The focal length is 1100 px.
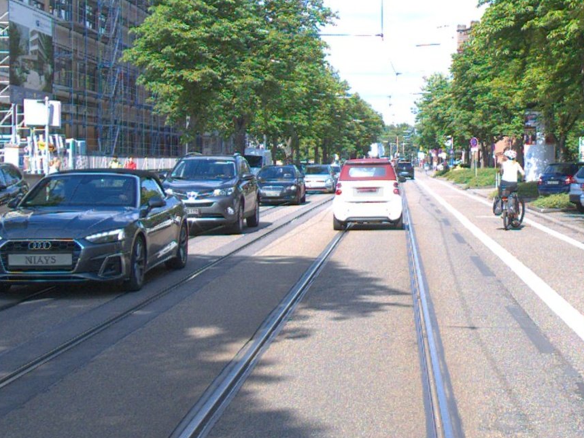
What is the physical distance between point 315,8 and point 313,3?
0.43 m

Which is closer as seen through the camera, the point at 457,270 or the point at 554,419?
the point at 554,419

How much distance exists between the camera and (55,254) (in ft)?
42.1

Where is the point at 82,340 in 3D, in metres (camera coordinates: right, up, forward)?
(-1.85, -1.02, 10.10)

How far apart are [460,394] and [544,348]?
2.07 metres

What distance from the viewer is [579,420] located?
6.52 m

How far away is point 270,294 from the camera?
12.8 metres

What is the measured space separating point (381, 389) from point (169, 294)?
611 cm

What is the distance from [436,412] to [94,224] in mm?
7091

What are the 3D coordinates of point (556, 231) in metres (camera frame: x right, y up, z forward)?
(6.03, -0.28, 24.65)

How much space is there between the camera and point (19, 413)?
7.08 m

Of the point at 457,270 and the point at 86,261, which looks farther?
the point at 457,270

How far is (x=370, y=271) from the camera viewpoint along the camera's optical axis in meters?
15.3

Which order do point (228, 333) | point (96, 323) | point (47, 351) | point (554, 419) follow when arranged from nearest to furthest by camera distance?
point (554, 419)
point (47, 351)
point (228, 333)
point (96, 323)

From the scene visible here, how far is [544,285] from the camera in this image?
13.6 metres

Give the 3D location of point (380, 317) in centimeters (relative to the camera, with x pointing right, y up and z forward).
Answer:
(87, -92, 1080)

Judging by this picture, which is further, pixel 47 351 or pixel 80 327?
pixel 80 327

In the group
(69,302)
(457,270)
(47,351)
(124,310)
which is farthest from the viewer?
(457,270)

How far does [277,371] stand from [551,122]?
1750 inches

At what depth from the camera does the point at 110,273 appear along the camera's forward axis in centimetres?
1299

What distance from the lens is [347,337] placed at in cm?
964

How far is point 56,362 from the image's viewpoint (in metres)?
8.79

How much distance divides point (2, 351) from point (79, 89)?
214 feet
